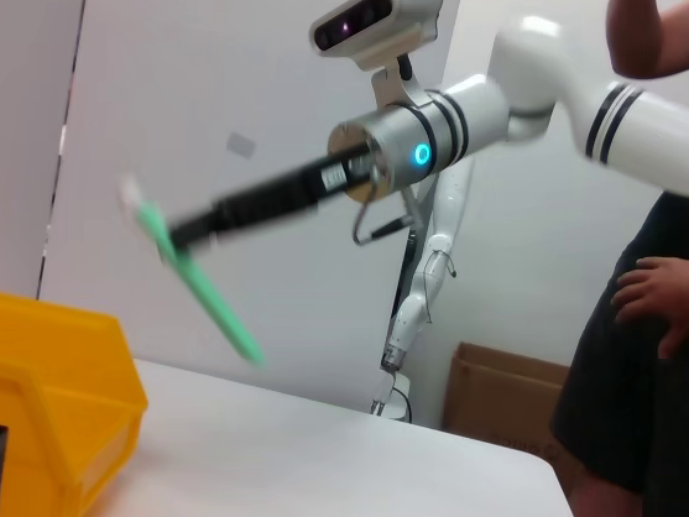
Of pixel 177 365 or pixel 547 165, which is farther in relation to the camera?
pixel 547 165

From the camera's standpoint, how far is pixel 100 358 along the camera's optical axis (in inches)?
21.62

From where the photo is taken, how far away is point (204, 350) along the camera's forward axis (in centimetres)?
85.8

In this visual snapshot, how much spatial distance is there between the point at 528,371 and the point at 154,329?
7.418ft

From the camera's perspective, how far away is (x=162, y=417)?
0.70 m

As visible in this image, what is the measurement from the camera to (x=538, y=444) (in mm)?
2587

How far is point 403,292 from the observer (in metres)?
2.50

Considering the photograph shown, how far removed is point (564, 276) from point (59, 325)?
2.58 meters

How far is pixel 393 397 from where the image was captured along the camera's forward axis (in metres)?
2.62

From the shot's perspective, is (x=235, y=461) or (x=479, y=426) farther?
(x=479, y=426)

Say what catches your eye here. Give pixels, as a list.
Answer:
- person [679, 285]

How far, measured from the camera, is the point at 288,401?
2.655 ft

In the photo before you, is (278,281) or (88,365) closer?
(88,365)

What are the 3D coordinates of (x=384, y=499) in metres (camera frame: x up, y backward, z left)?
(-0.199, -0.624, -0.033)

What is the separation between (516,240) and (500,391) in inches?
24.56

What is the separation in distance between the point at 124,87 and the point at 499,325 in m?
2.32

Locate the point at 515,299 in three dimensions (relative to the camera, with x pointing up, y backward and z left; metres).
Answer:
(-0.161, -2.927, -0.660)

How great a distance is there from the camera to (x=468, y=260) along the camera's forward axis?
2.91m
